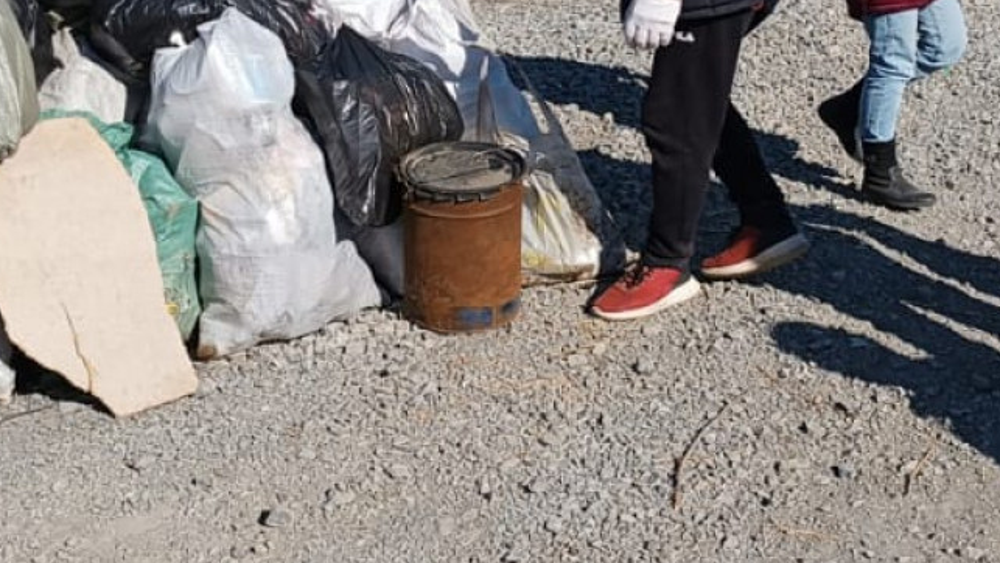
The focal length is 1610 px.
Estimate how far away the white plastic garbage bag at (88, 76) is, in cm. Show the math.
Edges: (39, 91), (143, 92)
Actual size ≈ 28.2 cm
Apparent size = √((143 − 39)² + (92 − 91)²) = 104 px
Distance = focal length × actual size ÷ apparent size = 1610 × 28.2 ÷ 104 = 436.6 cm
